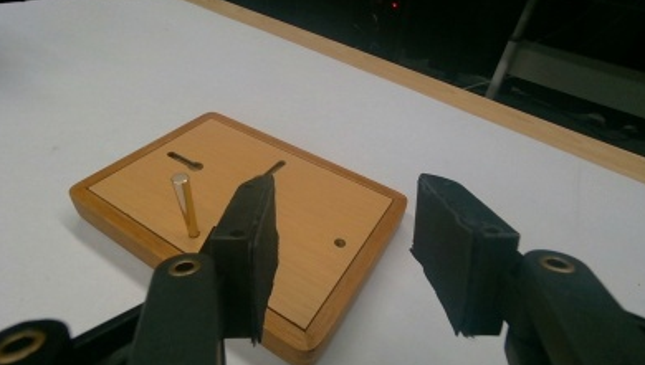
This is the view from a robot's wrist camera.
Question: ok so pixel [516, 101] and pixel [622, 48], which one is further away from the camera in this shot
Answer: pixel [516, 101]

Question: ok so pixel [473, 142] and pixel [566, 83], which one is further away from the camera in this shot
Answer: pixel [566, 83]

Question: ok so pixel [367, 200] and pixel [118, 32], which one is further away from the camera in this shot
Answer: pixel [118, 32]

